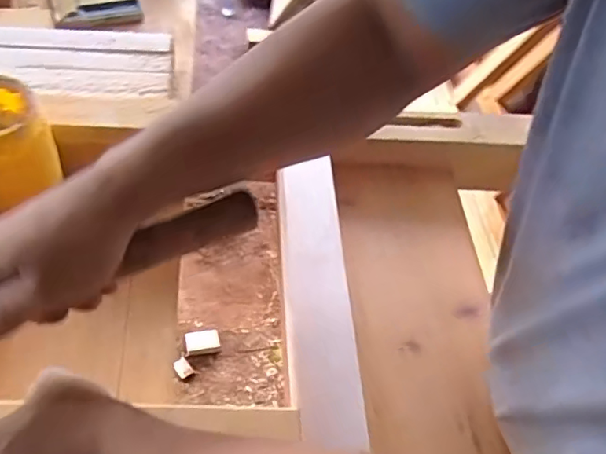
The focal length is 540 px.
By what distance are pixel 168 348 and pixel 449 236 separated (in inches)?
12.67

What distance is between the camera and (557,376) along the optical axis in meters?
0.339

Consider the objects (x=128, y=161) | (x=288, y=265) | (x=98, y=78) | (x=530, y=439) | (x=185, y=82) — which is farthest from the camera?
(x=185, y=82)

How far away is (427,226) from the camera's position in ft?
2.013

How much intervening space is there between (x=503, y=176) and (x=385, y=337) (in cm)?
27.0

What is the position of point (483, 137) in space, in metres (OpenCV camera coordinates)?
(0.189, -0.095, 0.643)

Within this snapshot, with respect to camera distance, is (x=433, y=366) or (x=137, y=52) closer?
(x=433, y=366)

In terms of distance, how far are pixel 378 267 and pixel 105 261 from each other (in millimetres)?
305

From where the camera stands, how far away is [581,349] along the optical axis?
0.315m

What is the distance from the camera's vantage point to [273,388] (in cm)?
136.8

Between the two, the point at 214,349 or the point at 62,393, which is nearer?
the point at 62,393

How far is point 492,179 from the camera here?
2.214 ft

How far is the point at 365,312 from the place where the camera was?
51.8cm

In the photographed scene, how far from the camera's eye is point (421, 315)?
0.535 m

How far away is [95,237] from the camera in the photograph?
12.30 inches

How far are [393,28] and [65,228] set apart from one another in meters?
0.238

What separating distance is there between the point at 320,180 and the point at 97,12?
47.8 centimetres

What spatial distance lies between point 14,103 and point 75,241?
28.3cm

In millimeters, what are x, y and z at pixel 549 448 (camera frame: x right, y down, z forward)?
(145, 136, 348)

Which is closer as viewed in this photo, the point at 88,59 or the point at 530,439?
the point at 530,439

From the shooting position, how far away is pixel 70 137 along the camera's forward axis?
0.541m

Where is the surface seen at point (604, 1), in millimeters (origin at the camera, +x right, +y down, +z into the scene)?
(130, -99, 279)

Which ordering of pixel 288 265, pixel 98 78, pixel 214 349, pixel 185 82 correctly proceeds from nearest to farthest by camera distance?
pixel 288 265, pixel 98 78, pixel 185 82, pixel 214 349
